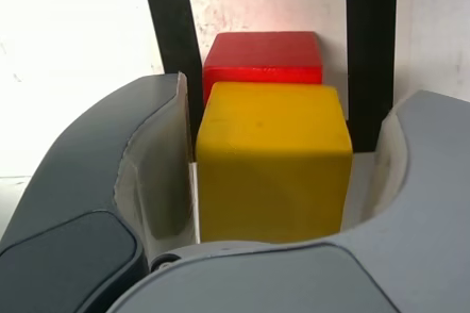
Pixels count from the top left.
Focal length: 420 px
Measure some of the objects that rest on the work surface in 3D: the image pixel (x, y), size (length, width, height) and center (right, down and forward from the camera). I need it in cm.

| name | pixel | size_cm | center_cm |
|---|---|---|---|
| red block | [233, 56] | [4.0, 1.2, 3.8] | [1.1, -3.9, 15.9] |

